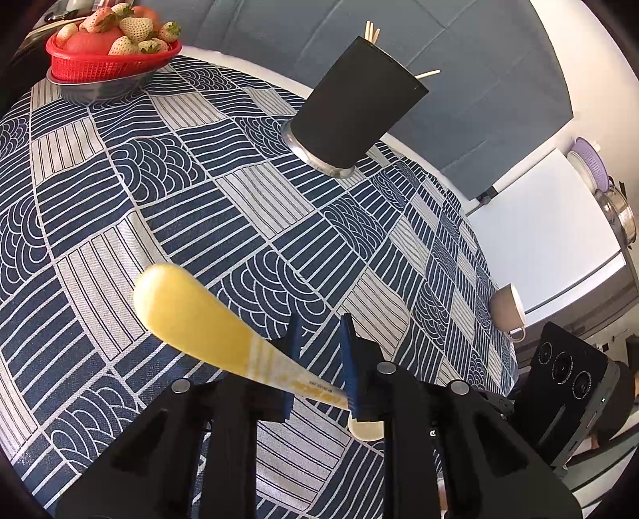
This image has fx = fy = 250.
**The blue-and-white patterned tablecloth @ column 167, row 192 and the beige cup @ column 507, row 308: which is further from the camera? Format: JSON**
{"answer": "beige cup"}

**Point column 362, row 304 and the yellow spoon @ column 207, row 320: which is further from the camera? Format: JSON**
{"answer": "point column 362, row 304"}

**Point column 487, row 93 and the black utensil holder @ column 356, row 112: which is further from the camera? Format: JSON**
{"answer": "point column 487, row 93"}

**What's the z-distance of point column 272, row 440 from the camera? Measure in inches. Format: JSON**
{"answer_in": 4.7}

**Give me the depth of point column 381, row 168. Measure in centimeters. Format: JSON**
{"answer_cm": 39.5}

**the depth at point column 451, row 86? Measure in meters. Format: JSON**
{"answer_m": 0.409}

